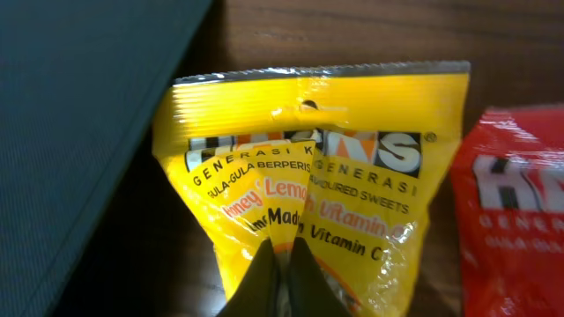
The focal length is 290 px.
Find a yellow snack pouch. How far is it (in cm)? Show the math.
Pixel: (331, 184)
Edge pixels: (175, 188), (436, 188)
Size in pixels = 436 - 175 = 261 px
Physical size ≈ 9.5 cm
Depth = focal length × physical size / size in pixels = 290 × 9.5 / 261 = 10.6 cm
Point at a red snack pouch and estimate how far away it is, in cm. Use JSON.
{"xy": [508, 167], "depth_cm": 9.8}
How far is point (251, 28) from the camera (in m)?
0.13
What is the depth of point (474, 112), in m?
0.12
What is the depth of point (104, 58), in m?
0.11
